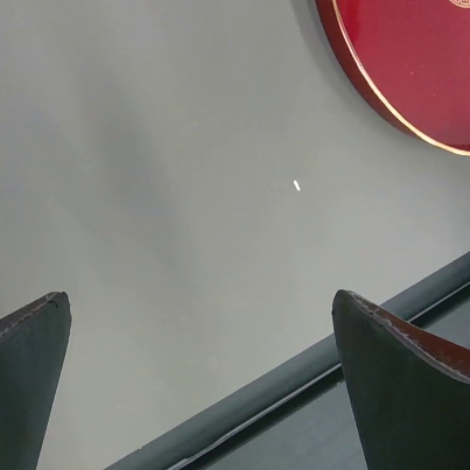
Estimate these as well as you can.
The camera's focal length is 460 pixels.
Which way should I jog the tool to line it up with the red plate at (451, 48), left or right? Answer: Right
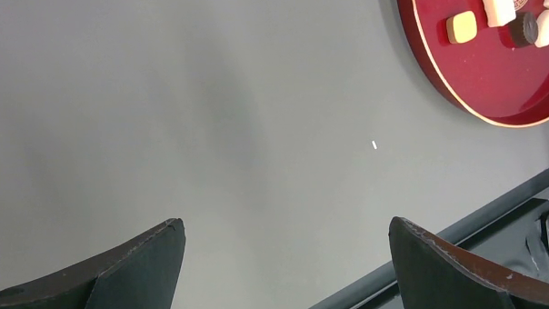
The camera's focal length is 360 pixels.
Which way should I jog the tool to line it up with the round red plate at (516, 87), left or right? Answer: Right
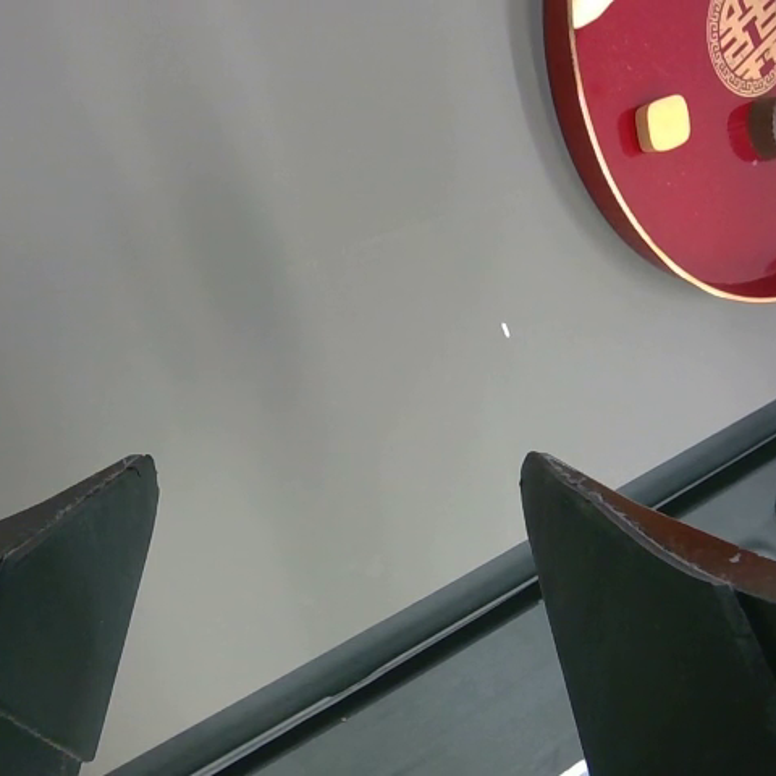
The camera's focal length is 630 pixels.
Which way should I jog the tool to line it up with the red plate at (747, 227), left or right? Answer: Right
